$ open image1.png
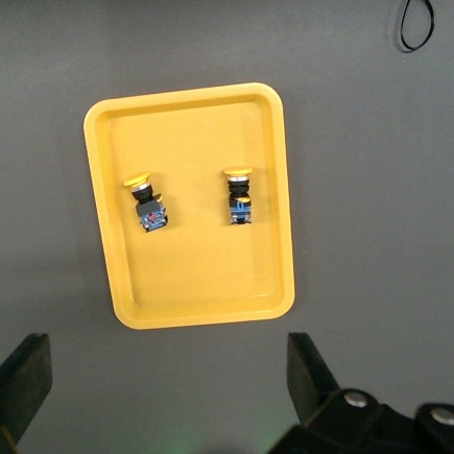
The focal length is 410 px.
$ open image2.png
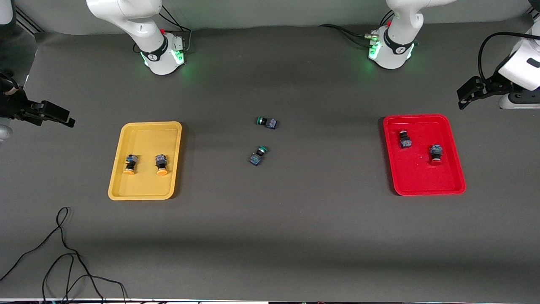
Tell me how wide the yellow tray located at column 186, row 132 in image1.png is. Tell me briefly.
My estimate is 268 millimetres.

